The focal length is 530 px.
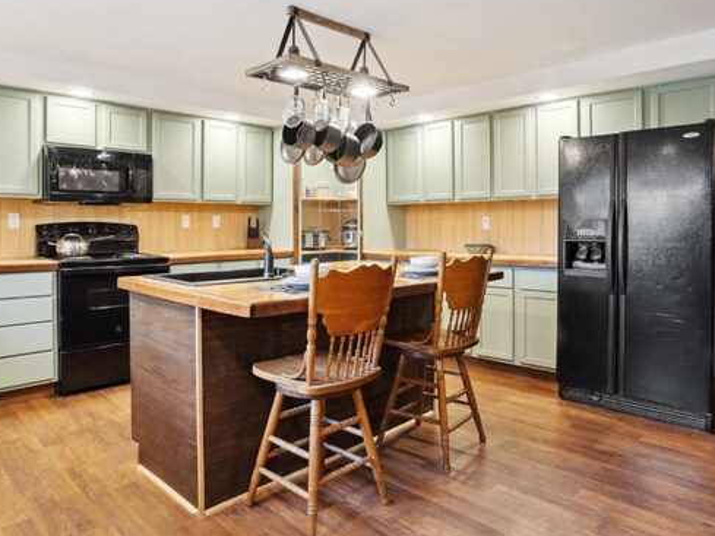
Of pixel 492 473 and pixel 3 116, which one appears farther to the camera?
pixel 3 116

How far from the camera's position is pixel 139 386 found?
2.52 metres

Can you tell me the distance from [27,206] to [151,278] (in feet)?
7.27

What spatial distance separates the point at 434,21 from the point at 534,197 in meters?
1.82

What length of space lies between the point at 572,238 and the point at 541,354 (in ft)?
3.25

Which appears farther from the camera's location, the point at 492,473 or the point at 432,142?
the point at 432,142

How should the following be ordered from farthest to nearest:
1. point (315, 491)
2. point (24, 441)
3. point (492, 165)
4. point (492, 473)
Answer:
point (492, 165), point (24, 441), point (492, 473), point (315, 491)

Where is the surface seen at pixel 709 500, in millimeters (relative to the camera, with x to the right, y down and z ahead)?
(1474, 968, 2240)

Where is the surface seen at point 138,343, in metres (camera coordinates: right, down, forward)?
(-1.00, 0.34, 2.49)

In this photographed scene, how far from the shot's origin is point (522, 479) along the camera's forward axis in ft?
8.01

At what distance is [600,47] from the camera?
10.7ft

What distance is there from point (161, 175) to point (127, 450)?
2.45 metres

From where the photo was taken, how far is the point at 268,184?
17.2ft

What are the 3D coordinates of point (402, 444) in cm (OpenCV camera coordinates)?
(24, 91, 282)

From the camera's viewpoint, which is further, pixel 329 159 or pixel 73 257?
pixel 73 257

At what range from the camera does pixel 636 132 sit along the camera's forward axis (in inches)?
121

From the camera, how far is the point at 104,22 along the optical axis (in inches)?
116

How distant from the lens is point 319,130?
2665 mm

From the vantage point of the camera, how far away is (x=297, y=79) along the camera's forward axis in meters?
2.47

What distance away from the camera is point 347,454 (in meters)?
2.21

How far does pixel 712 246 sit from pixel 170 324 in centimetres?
282

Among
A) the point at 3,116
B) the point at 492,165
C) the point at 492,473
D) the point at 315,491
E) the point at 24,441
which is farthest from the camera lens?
the point at 492,165

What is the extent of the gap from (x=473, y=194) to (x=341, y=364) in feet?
9.33
